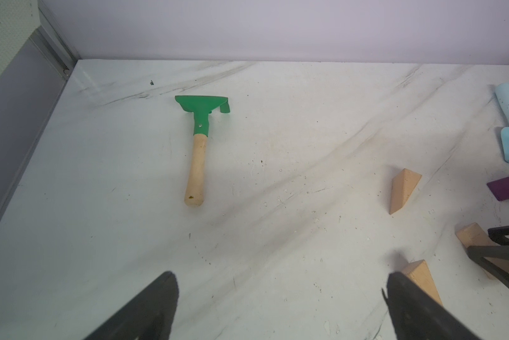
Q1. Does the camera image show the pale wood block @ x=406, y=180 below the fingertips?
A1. no

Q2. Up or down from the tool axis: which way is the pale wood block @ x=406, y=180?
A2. down

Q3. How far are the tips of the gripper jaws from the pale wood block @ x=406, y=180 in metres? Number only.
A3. 0.256

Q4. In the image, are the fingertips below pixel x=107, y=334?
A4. no

